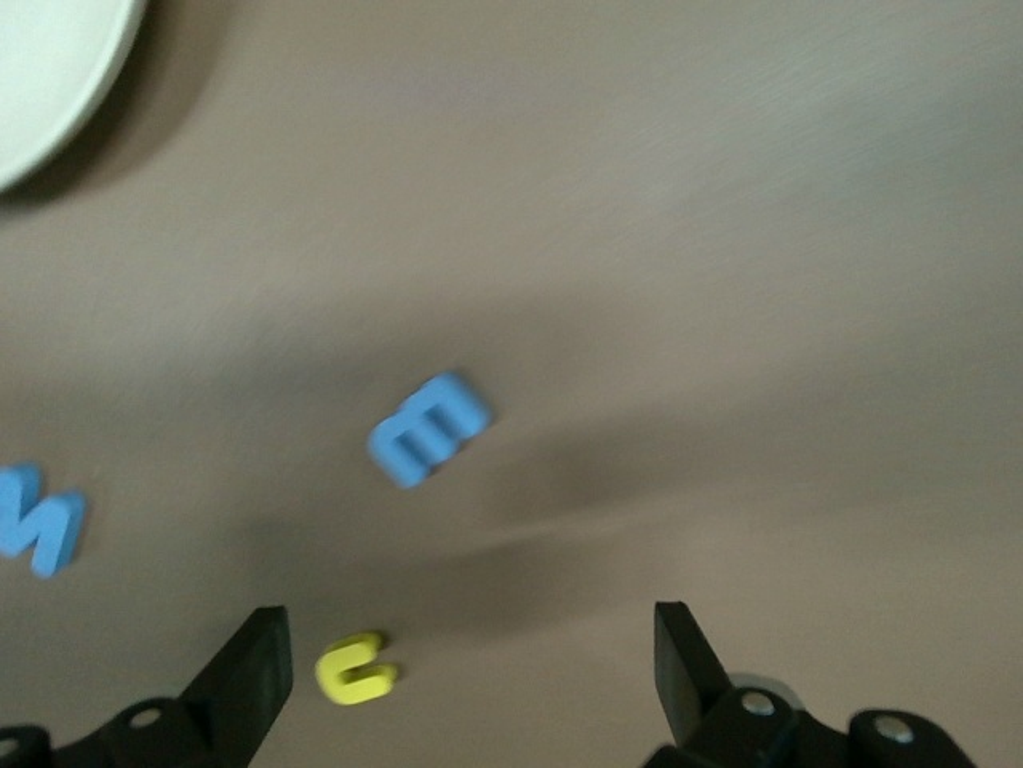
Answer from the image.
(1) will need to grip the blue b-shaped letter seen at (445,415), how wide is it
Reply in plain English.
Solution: Roughly 24 millimetres.
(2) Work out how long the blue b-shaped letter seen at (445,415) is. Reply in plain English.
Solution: Roughly 40 millimetres.
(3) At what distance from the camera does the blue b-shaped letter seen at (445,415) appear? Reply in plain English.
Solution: 210 millimetres.
